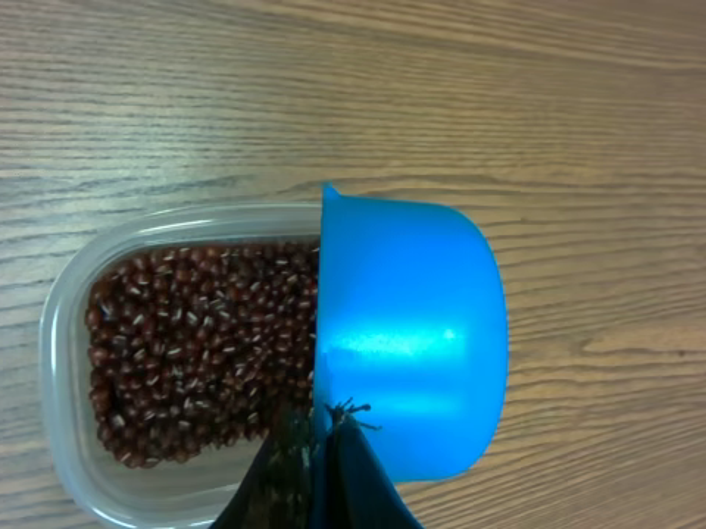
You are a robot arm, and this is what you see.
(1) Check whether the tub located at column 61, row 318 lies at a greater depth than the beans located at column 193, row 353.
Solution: nope
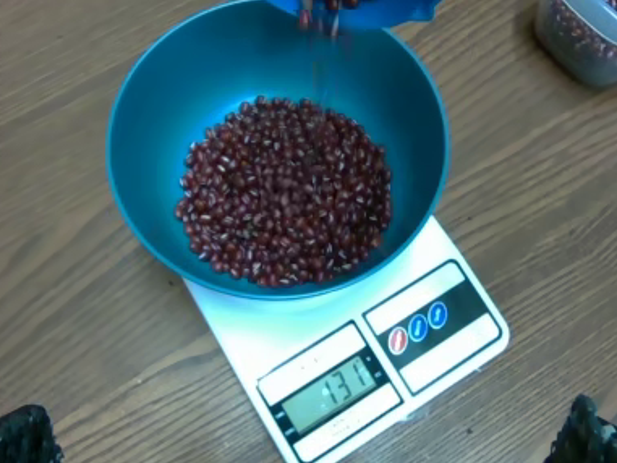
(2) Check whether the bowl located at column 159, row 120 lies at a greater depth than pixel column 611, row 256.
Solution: nope
